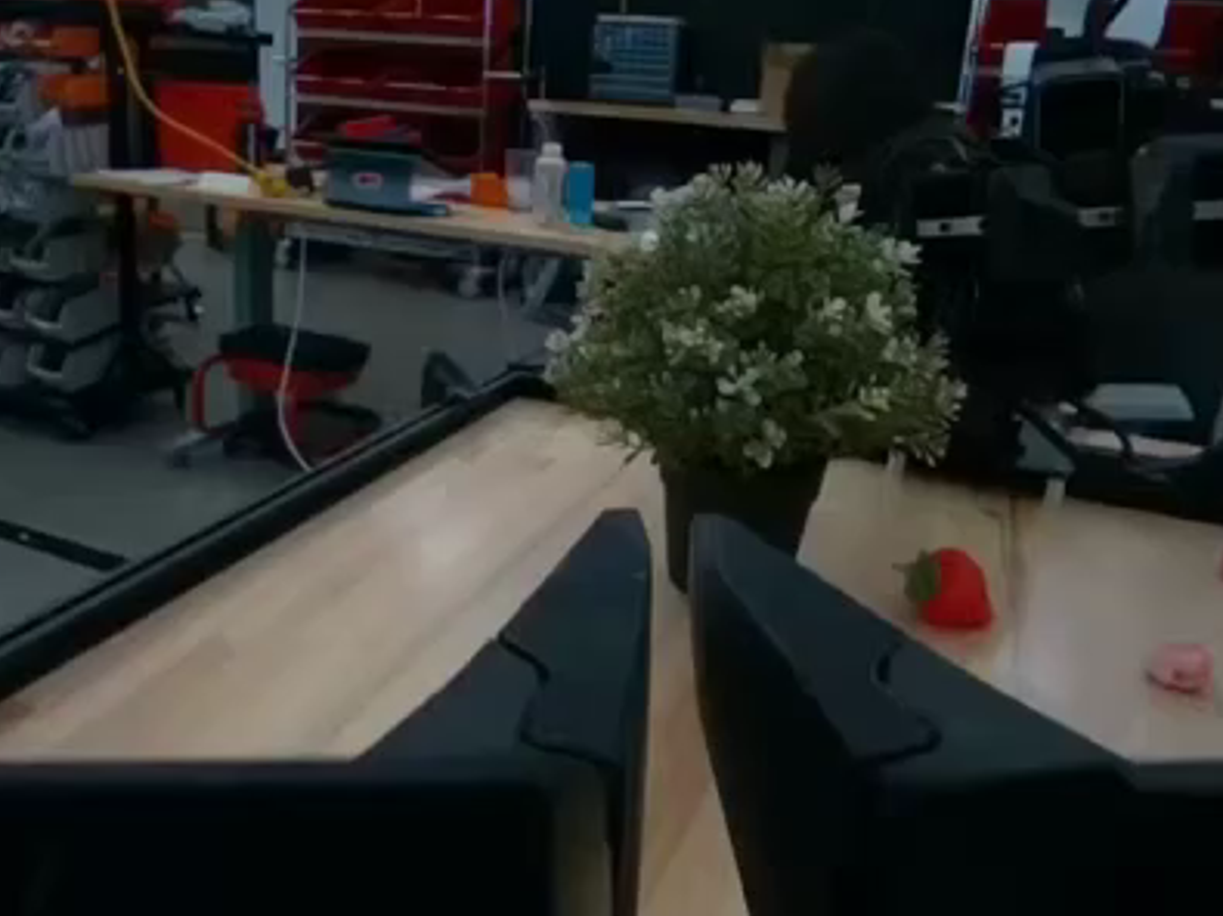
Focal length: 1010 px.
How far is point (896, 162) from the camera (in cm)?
56.9
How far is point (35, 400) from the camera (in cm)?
322.1
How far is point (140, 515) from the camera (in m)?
2.654
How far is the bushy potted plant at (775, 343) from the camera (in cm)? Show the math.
Actual size ≈ 16.9 cm
Opposite edges: (621, 438), (912, 260)
Apparent size = sqrt((912 - 621)^2 + (438 - 260)^2) = 341 px
Distance from the camera = focal length * actual size / apparent size = 1010 * 16.9 / 341 = 50.1 cm
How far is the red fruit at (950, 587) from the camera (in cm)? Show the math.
Actual size ≈ 3.9 cm
Opposite edges: (908, 587), (986, 587)
Apparent size = 986 - 908 = 78 px
Distance from the camera = focal length * actual size / apparent size = 1010 * 3.9 / 78 = 50.5 cm
